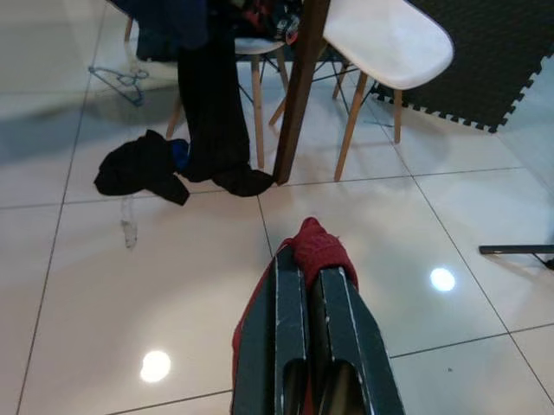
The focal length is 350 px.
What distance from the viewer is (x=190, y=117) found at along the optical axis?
1.012 meters

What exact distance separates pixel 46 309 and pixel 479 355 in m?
1.048

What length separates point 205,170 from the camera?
3.549ft

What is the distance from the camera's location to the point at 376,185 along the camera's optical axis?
3.851 feet

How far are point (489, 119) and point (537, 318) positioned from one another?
0.809 metres

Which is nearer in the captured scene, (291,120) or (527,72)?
(291,120)

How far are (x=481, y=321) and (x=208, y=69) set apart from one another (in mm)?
962

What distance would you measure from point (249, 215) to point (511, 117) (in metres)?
1.256

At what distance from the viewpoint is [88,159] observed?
1118 mm

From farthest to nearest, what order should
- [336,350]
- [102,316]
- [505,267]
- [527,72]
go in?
[527,72], [505,267], [102,316], [336,350]

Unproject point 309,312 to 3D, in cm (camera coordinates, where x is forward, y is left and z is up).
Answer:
(7.8, -0.6, -2.3)

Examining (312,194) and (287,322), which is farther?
(312,194)

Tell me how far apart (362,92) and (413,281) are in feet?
1.812

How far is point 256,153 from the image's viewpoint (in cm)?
118.2

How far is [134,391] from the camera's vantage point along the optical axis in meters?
0.741

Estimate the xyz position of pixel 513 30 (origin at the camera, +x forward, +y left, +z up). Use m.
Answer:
(1.196, -0.791, 0.603)

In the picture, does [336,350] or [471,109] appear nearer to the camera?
[336,350]

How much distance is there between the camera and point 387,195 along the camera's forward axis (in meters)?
1.151

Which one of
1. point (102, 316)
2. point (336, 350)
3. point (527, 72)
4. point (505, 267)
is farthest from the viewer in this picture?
point (527, 72)

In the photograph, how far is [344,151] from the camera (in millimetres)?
1107

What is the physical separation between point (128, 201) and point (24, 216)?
0.271 metres

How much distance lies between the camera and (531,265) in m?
1.041

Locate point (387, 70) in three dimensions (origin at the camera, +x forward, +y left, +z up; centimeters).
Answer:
(89.4, -27.1, 34.9)
